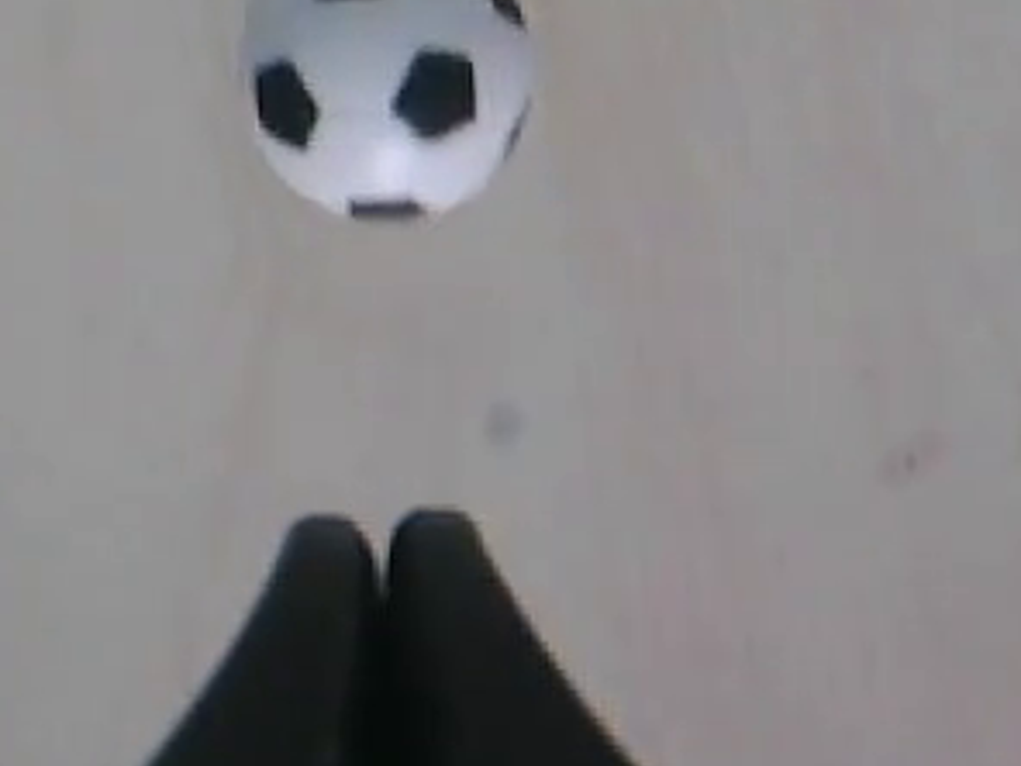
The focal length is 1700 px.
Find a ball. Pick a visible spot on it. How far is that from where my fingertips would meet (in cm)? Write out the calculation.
Where the fingertips would meet: pixel (388, 637), depth ≈ 12.0 cm
Ball: pixel (388, 39), depth ≈ 18.6 cm
Forward = object depth − fingertip depth = 18.6 − 12.0 = 6.6 cm
Right of the fingertips ≈ 0.0 cm
Down from the fingertips ≈ -4.8 cm
Total distance = √(forward² + right² + down²) = √(6.6² + 0.0² + (-4.8)²) = 8.2 cm
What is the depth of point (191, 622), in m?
0.224
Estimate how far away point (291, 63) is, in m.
0.189
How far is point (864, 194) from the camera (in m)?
0.216
